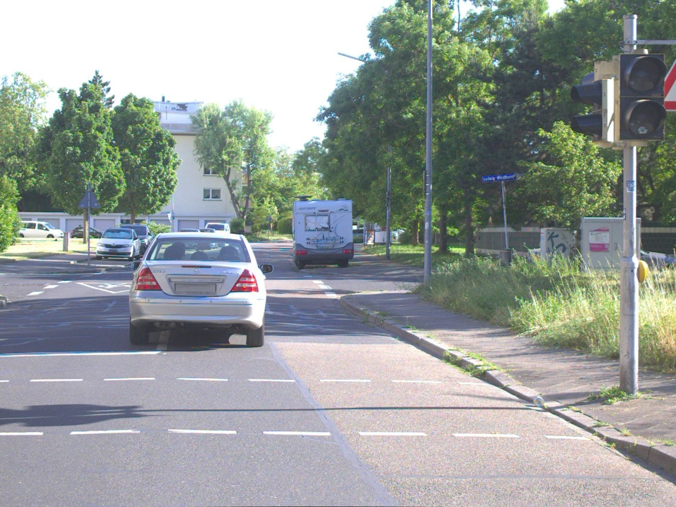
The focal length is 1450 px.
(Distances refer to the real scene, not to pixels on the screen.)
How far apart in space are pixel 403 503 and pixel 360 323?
16.6 meters

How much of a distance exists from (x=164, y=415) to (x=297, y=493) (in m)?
3.44

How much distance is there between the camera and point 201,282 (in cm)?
1681

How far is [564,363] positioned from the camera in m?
16.4

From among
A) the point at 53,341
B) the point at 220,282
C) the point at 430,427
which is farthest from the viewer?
the point at 53,341

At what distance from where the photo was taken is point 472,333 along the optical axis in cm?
2103

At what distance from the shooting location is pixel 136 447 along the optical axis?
991 centimetres

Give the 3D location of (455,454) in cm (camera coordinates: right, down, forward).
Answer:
(81, 138, 1003)

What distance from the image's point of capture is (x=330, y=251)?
181ft

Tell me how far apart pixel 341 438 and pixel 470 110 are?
4501 centimetres

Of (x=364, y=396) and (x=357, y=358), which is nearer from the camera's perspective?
(x=364, y=396)

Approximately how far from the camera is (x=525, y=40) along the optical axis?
55276mm

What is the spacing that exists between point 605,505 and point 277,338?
38.9 feet

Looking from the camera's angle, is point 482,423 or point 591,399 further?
point 591,399

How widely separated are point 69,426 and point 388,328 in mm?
13110

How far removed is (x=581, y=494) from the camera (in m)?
8.64

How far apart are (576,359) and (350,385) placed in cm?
367

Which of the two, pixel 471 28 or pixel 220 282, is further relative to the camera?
pixel 471 28

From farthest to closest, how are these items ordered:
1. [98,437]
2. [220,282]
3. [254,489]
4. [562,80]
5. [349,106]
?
[349,106], [562,80], [220,282], [98,437], [254,489]

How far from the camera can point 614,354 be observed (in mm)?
16225

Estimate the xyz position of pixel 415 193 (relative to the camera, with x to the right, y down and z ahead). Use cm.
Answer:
(328, -251, 6098)

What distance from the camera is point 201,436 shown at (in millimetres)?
10524

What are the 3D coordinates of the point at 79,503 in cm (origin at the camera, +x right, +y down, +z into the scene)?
(-143, 137, 797)
